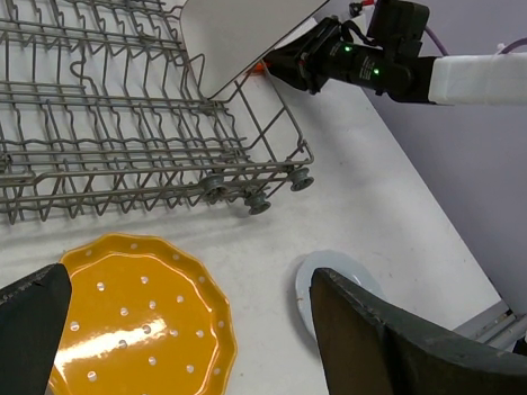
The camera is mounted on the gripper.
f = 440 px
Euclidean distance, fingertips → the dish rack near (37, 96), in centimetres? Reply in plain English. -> The dish rack near (37, 96) is located 43.4 cm from the end effector's fingertips.
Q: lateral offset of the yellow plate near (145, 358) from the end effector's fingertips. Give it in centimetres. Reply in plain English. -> The off-center distance of the yellow plate near (145, 358) from the gripper centerline is 4.9 cm left.
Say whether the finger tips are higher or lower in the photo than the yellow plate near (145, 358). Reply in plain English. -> The finger tips are higher in the photo.
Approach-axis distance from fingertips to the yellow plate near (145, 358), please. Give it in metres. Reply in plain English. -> Measured along the approach axis, the fingertips are short of the yellow plate near (145, 358) by 0.084 m.
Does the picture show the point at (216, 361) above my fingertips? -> No.
